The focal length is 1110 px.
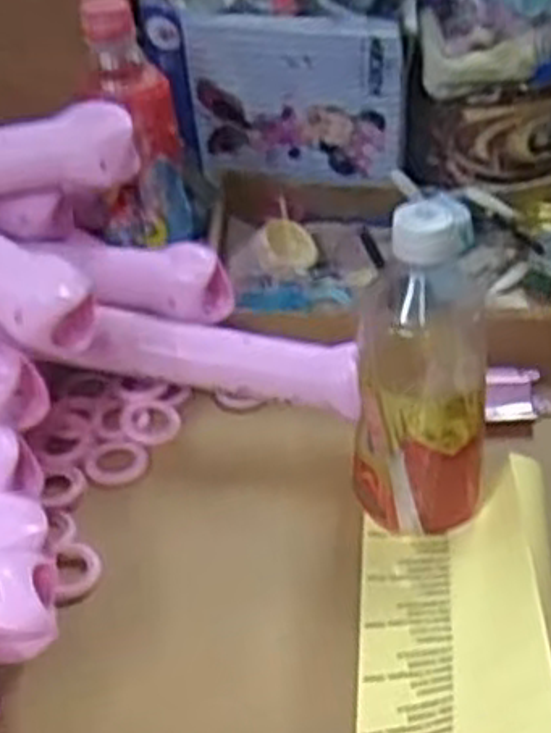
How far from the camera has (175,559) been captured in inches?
24.65

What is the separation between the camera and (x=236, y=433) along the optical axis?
0.699 m

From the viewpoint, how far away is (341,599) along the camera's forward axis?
60.2 centimetres

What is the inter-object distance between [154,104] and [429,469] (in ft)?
0.958

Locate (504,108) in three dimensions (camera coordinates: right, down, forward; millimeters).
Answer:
(170, -189, 831)

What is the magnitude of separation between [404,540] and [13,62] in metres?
0.442

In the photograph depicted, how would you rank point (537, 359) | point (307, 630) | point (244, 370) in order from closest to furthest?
point (307, 630) → point (244, 370) → point (537, 359)

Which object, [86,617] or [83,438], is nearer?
[86,617]

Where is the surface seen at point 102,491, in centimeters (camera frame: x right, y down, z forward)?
(-10.1, 7.5, 66.1)

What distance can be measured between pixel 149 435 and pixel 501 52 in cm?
37.7

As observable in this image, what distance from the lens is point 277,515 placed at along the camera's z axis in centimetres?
65.1

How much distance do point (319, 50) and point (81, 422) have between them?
0.302m

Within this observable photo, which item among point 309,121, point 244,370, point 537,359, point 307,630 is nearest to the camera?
point 307,630

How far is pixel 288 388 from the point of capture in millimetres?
651

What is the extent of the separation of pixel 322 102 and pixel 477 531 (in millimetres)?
357

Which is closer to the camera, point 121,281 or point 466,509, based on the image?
point 466,509

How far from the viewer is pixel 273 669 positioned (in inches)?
22.23

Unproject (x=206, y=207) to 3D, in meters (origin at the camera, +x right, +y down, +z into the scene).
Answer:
(-0.049, -0.114, 0.835)

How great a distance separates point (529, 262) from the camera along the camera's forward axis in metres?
0.799

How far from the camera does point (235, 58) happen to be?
799 mm

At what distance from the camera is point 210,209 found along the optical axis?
2.754 ft

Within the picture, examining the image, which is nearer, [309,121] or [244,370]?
[244,370]

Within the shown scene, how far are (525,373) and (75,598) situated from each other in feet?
1.024
